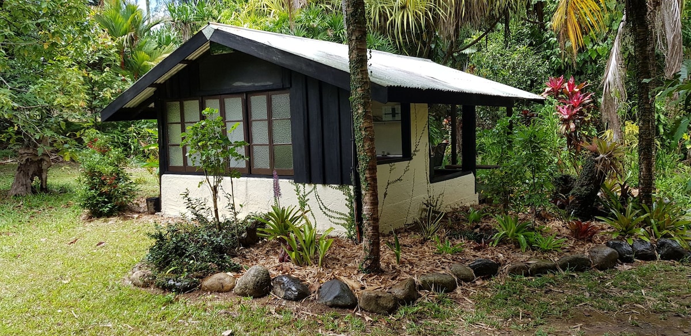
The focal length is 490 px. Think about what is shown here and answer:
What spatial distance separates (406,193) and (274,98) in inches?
92.6

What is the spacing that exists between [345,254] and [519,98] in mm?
4914

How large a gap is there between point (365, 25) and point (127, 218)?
6013mm

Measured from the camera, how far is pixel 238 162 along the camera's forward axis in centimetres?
757

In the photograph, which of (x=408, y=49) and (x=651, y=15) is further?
(x=408, y=49)

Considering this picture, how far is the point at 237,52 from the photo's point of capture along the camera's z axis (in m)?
7.24

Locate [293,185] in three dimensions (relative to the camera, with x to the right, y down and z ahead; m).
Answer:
(-0.72, 0.25, 6.77)

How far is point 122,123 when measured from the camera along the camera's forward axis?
14.7 metres

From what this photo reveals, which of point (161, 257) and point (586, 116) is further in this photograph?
point (586, 116)

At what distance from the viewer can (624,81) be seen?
31.1 feet

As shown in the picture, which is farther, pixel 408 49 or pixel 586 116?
pixel 408 49

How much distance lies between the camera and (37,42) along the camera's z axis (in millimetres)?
4406

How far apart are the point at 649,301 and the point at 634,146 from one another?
21.8ft

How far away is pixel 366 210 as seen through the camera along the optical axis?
184 inches

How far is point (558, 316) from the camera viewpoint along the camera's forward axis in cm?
411

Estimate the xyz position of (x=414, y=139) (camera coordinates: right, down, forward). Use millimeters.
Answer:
(1030, -428, 7219)

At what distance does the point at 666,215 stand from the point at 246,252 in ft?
17.4

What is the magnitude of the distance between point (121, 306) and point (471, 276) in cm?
338

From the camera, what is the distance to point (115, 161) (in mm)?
9117

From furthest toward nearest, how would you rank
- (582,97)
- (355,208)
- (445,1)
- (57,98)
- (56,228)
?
(445,1)
(582,97)
(56,228)
(355,208)
(57,98)

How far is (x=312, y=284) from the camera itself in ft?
15.3

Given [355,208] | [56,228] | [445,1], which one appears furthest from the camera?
[445,1]

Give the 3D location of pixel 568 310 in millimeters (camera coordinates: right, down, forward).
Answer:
(1931, 1239, 4219)
